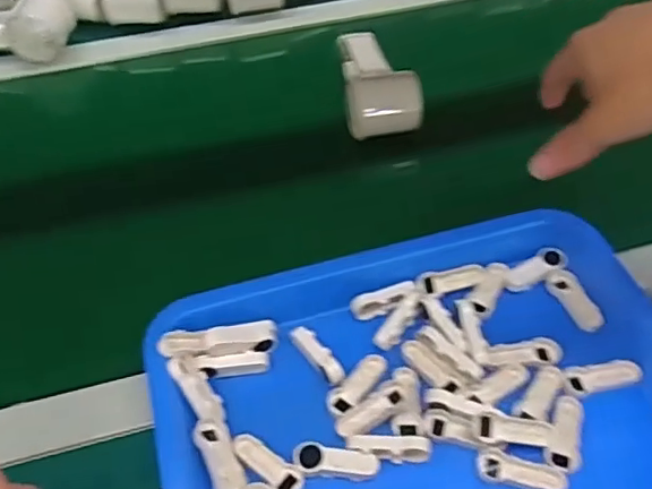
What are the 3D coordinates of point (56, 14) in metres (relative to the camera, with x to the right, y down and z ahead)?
(-0.288, -0.246, 0.704)

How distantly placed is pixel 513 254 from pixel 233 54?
1.543 feet

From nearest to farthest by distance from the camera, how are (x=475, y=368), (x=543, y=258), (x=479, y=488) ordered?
(x=479, y=488), (x=475, y=368), (x=543, y=258)

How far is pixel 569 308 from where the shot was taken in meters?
0.466

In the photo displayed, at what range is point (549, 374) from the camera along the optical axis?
16.93 inches

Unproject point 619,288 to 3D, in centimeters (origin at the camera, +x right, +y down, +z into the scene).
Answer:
(20.7, 3.1, 45.7)

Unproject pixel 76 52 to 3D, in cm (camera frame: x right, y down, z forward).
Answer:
(-27.6, -21.2, 72.8)

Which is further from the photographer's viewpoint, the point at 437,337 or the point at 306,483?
the point at 437,337

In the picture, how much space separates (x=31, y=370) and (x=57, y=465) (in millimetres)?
459

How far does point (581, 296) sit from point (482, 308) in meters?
0.072

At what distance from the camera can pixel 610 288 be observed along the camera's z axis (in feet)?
1.514

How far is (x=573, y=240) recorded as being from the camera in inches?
19.11

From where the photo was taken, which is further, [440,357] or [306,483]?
[440,357]

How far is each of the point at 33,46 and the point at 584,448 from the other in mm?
641

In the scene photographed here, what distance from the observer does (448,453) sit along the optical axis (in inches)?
15.70

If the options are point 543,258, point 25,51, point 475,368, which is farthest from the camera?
point 25,51

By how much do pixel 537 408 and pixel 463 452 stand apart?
5.8cm

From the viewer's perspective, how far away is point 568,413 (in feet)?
1.341

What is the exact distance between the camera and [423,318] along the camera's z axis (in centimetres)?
46.1

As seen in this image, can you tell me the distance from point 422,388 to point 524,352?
76 millimetres

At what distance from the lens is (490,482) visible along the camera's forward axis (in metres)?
0.388

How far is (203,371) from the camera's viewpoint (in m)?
0.430

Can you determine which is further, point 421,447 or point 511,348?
point 511,348
